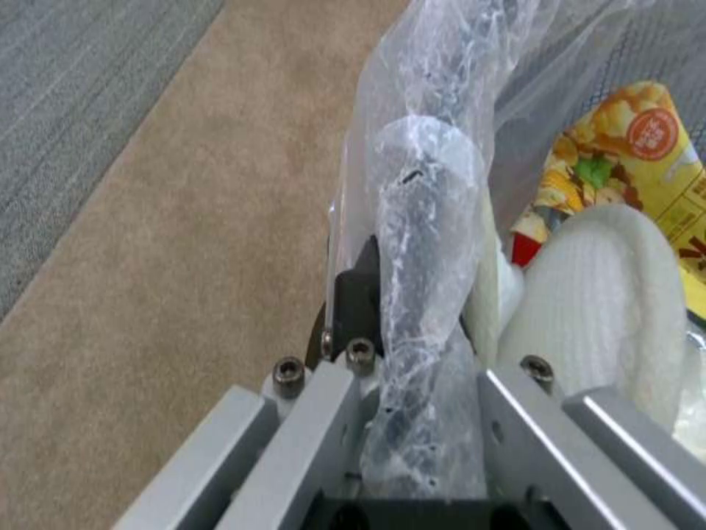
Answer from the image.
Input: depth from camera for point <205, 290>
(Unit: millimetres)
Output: About 466 mm from the camera.
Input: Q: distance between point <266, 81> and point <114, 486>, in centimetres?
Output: About 52.6 cm, straight-line.
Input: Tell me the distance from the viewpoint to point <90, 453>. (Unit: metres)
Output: Its depth is about 0.372 m.
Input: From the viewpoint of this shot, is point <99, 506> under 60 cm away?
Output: yes
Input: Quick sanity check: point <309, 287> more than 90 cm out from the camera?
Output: no
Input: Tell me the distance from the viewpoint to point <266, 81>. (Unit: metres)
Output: Somewhere near 0.660 m.
